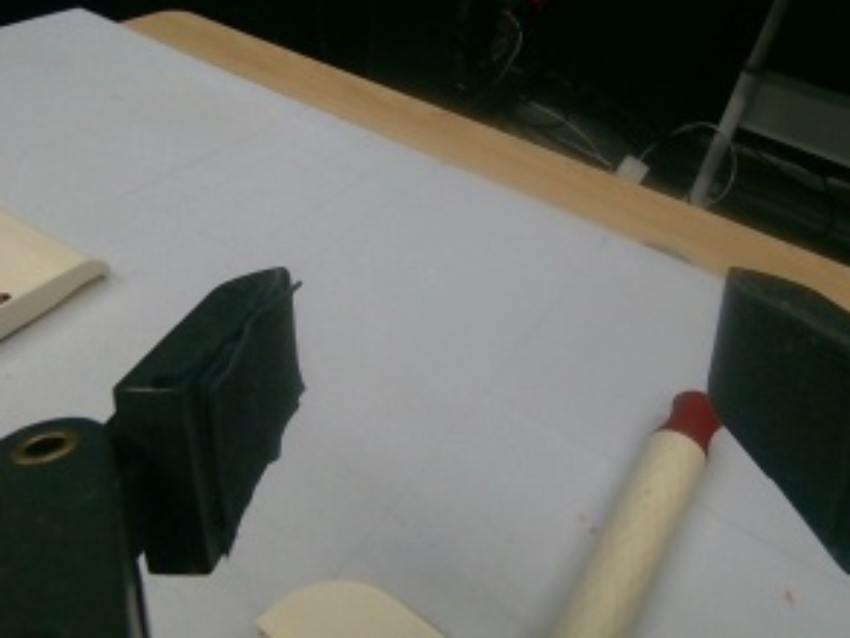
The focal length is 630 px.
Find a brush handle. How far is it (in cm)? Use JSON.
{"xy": [607, 601], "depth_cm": 19.6}
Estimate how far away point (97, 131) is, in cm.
40.8
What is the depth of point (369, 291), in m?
0.322
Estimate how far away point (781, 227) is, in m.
1.691
